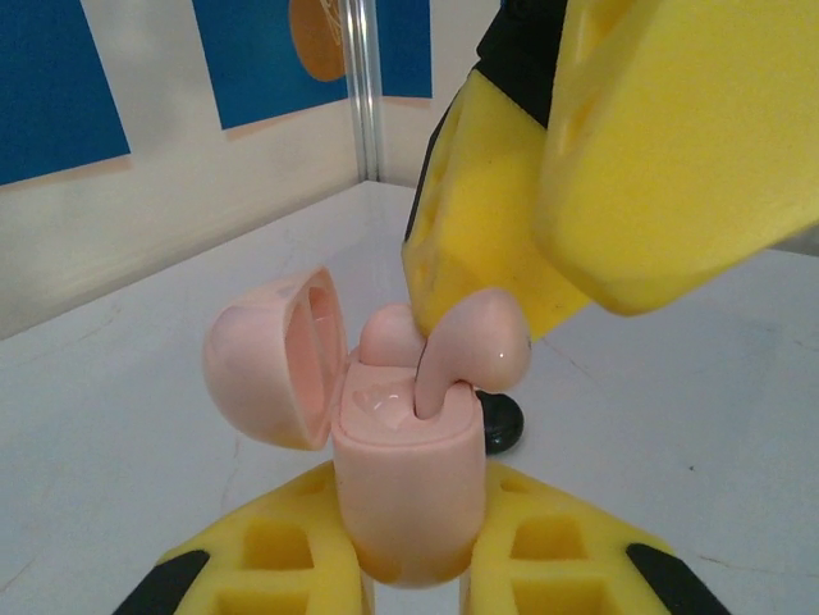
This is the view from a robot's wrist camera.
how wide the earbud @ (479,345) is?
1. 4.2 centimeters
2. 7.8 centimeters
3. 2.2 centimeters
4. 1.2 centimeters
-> 4
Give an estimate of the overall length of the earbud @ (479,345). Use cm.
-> 1.7 centimeters
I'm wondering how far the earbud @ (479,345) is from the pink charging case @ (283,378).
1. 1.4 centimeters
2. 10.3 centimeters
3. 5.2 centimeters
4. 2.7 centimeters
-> 4
